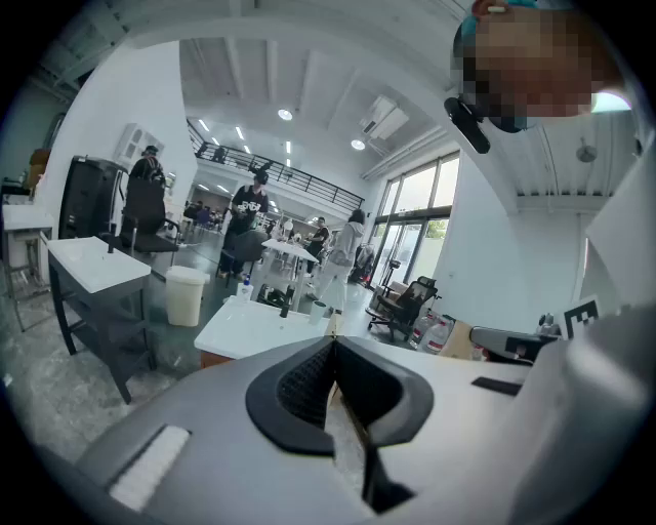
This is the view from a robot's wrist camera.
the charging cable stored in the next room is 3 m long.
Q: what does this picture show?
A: a wide-angle gripper camera view of a large white indoor workspace with people, tables and chairs.
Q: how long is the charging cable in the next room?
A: 3 m
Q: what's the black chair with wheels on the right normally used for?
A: it's for sitting on, usually at a desk.
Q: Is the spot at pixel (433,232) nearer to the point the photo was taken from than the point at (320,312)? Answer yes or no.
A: No
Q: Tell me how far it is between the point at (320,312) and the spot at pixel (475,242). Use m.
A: ~2.82 m
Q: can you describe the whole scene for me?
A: it's a fisheye view of a big, bright room with white walls, a high ceiling and tall windows on the right. several people are standing around among tables and office chairs, and there's a railing along an upper level at the back. a dark gripper is in the foreground, and a person with a pixelated face is at the top right.
